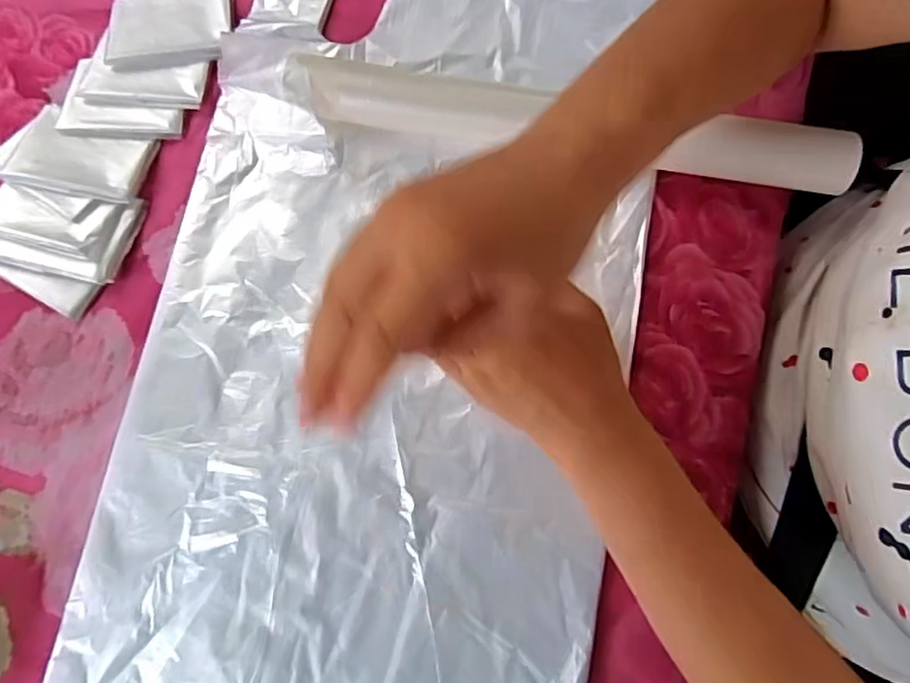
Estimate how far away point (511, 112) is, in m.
0.372
